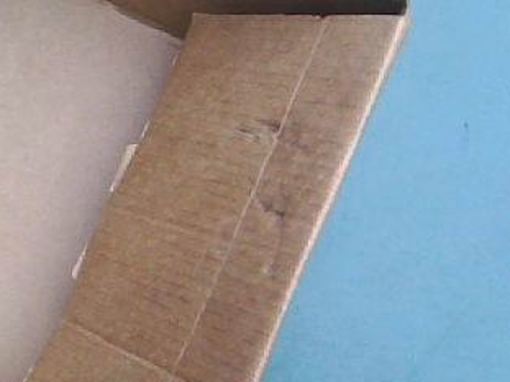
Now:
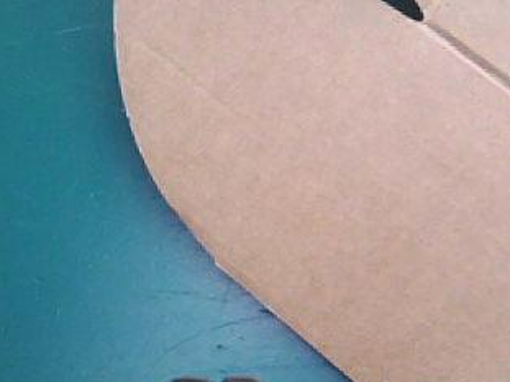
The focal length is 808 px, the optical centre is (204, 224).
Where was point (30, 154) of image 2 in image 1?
out of view
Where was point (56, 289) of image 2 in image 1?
out of view
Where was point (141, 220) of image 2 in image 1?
out of view
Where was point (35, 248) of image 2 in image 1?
out of view
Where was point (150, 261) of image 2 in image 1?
out of view
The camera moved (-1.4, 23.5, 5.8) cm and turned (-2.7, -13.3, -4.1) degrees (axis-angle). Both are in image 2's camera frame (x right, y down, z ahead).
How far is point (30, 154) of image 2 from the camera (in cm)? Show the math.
Same point in image 1: out of view, so can't triangulate
Depth ≈ 29.1 cm
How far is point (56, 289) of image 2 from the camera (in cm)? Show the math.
Same point in image 1: out of view, so can't triangulate
Depth ≈ 28.3 cm
